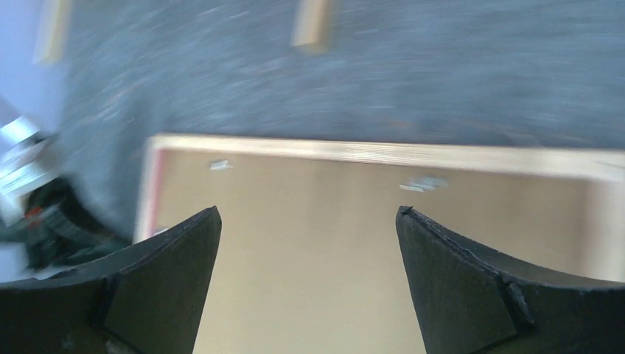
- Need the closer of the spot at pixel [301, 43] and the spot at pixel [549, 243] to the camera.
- the spot at pixel [549, 243]
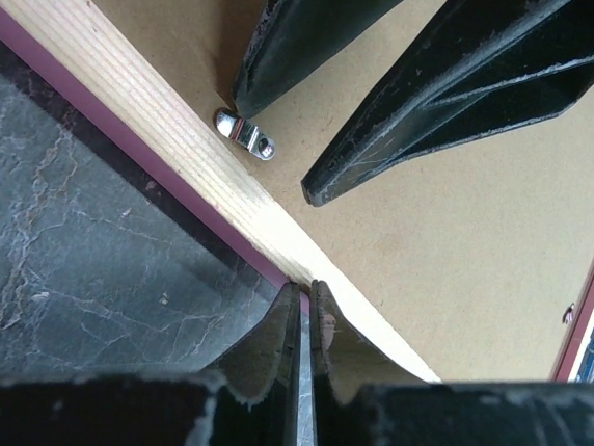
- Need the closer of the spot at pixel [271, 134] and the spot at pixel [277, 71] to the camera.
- the spot at pixel [277, 71]
